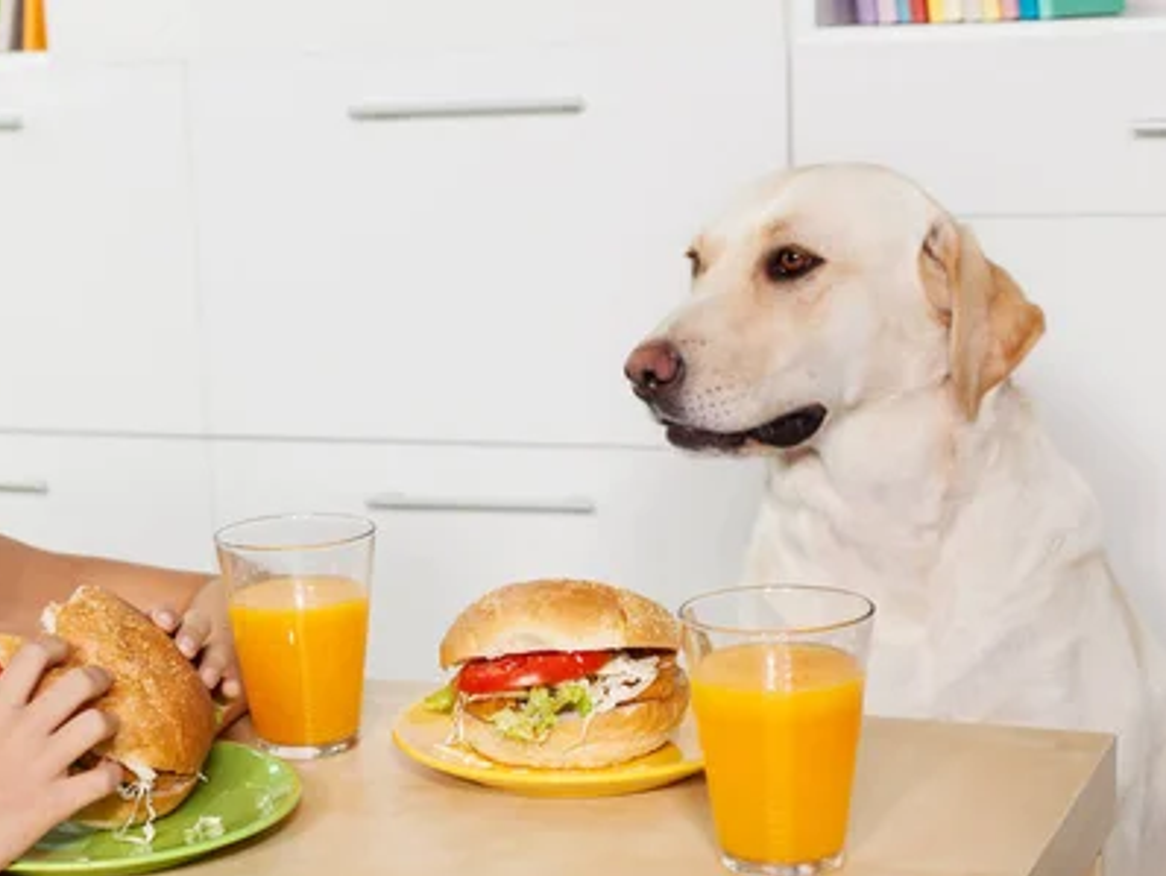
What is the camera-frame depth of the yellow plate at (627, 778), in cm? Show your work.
Opposite edges: (393, 742), (700, 758)
Physical size across the line of sight ≈ 16.9 cm
Size in the image = √((700 − 393)² + (758 − 742)²) = 307 px
Focal length ≈ 2430 px
Depth = focal length × physical size ÷ size in the image = 2430 × 16.9 ÷ 307 = 133.8 cm
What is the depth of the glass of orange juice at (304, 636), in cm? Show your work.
Opposite edges: (294, 513), (294, 758)
Physical size across the line of sight ≈ 14.5 cm
Size in the image = 758 − 513 = 245 px
Depth = focal length × physical size ÷ size in the image = 2430 × 14.5 ÷ 245 = 143.8 cm
